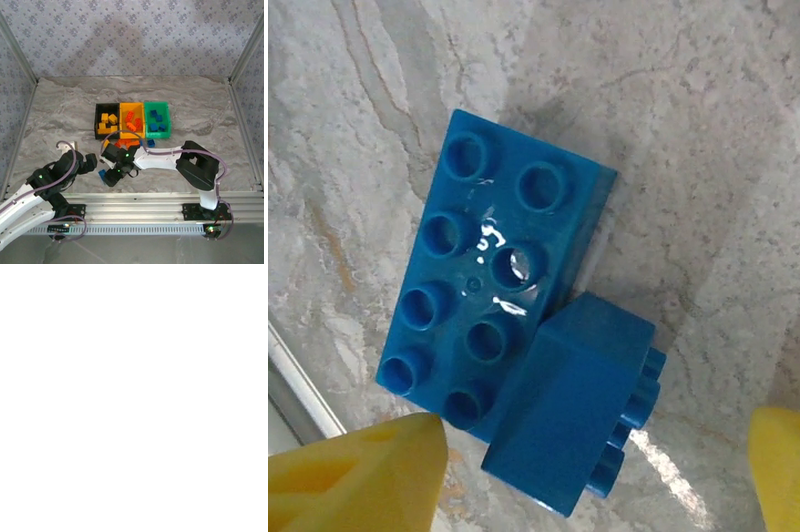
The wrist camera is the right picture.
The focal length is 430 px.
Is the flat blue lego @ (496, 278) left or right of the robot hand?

left

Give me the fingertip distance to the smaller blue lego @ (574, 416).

2.2 cm

